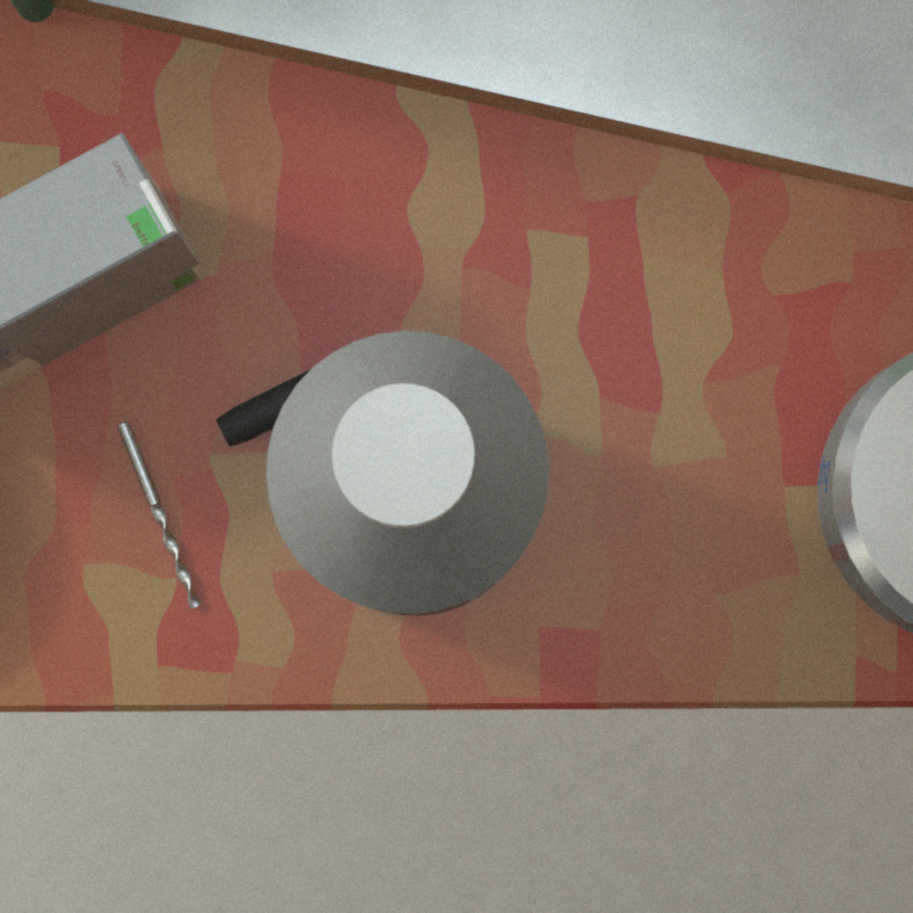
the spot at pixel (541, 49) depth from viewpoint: 62.3 cm.
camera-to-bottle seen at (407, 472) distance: 46.4 cm.
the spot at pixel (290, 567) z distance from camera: 62.9 cm.
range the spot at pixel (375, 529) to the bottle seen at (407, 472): 2.7 cm.
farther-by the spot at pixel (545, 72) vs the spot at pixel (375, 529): 13.6 cm.
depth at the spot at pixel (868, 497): 59.5 cm.
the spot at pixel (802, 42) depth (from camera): 62.3 cm.
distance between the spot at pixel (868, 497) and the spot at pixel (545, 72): 14.9 cm.
